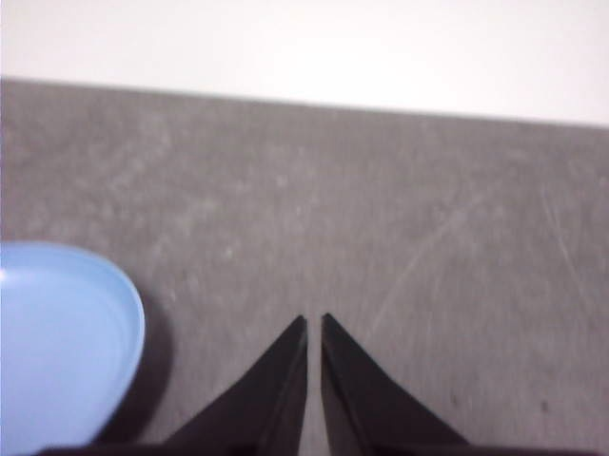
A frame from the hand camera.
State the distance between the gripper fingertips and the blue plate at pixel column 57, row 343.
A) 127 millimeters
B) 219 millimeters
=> B) 219 millimeters
